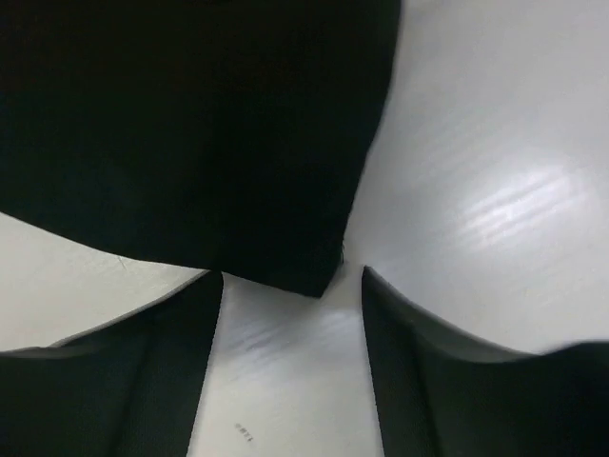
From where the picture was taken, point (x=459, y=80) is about 0.143 m away.
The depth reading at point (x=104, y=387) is 0.062 m.
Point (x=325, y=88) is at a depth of 0.137 m.
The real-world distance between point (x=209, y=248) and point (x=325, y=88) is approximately 0.077 m.
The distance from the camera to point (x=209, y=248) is 0.152 m.
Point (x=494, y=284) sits 0.164 m from the camera.
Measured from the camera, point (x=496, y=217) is 0.157 m away.
